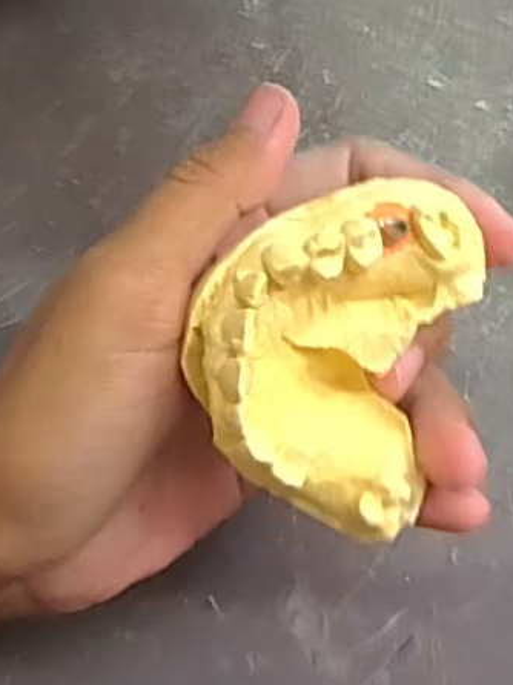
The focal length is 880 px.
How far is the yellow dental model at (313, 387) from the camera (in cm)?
18.2
